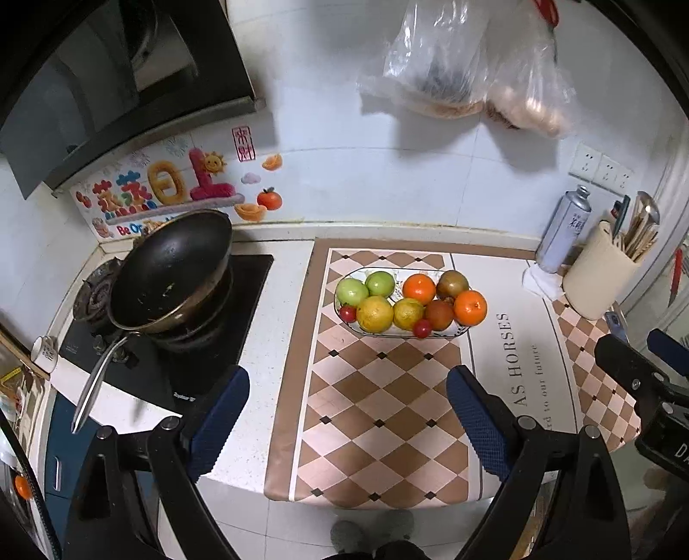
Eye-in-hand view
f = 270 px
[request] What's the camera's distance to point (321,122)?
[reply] Approximately 423mm
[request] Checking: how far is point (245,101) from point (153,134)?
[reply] Approximately 212mm
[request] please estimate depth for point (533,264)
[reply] Approximately 562mm
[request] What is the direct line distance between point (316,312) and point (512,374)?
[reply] Approximately 395mm
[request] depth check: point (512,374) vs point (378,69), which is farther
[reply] Point (512,374)
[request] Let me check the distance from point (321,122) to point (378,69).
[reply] Approximately 153mm
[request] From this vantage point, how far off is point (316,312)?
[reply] Approximately 508mm
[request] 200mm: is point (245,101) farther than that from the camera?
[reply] Yep
